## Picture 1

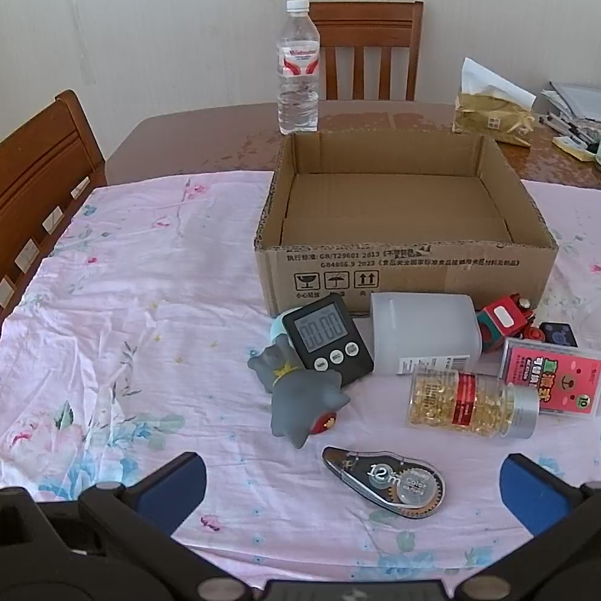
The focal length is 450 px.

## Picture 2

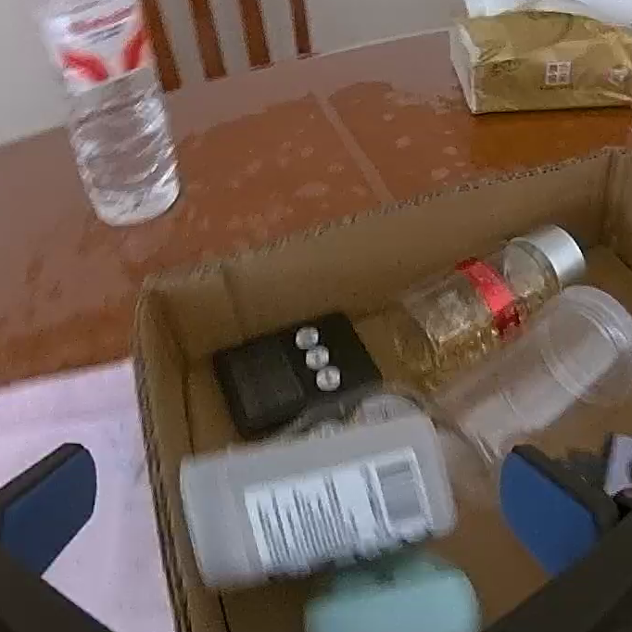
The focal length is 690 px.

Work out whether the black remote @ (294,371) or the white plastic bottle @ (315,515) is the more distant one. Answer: the black remote
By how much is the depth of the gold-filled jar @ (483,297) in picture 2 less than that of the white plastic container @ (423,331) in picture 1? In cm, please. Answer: 5.2 centimetres
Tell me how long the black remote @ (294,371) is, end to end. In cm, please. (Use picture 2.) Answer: 6.8 centimetres
